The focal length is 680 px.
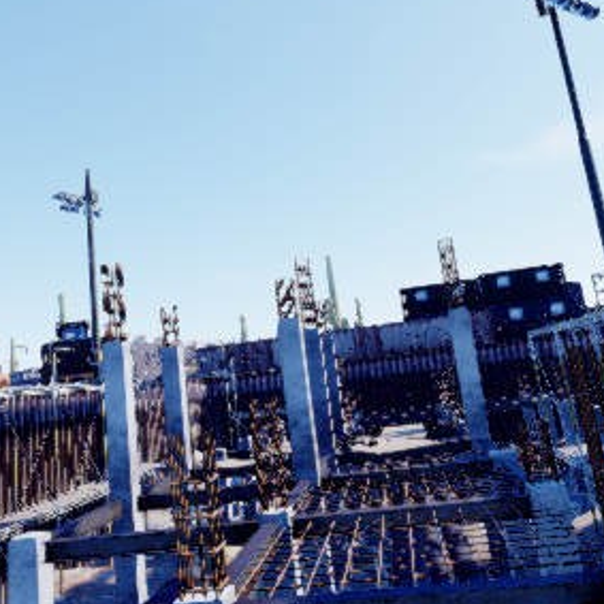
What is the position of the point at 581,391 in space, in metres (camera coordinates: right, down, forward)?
(3.26, 0.98, 8.32)

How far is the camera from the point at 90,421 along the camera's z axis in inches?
1202

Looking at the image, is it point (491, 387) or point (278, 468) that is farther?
point (491, 387)

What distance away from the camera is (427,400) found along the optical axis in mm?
47149

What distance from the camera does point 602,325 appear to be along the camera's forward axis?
850 inches

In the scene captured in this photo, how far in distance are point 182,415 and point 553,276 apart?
1427 inches

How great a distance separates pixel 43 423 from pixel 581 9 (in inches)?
971

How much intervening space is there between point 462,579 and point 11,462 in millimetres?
15160

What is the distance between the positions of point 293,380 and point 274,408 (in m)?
4.81

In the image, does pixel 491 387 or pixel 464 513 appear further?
pixel 491 387

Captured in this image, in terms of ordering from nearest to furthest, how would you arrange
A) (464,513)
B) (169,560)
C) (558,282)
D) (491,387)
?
1. (464,513)
2. (169,560)
3. (491,387)
4. (558,282)

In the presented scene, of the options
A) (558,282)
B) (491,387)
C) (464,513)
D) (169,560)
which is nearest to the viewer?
(464,513)

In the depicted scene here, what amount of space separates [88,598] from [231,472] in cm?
573

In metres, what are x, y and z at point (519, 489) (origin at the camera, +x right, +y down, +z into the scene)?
(4.68, 3.91, 15.59)

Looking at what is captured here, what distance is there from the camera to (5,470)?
2357 cm

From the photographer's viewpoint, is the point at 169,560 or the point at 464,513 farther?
the point at 169,560

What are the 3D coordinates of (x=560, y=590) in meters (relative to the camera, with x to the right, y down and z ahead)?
(2.87, 3.14, 8.24)

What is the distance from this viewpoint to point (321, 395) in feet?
77.0

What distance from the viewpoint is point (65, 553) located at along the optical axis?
14157 mm

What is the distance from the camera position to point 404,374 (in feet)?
156

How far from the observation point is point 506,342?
46.9 m

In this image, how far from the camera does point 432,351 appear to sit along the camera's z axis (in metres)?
47.5

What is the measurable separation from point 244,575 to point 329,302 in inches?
2011
